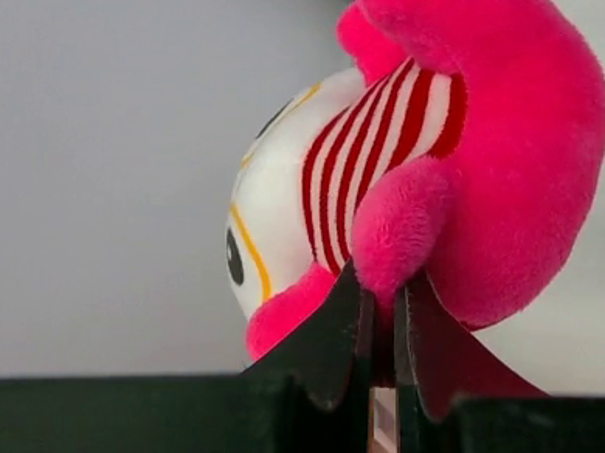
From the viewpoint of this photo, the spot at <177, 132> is 26 inches away.
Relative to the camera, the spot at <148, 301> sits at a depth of 25 inches.
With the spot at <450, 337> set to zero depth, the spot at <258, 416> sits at -2 inches.
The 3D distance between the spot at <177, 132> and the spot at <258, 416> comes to 26 inches.
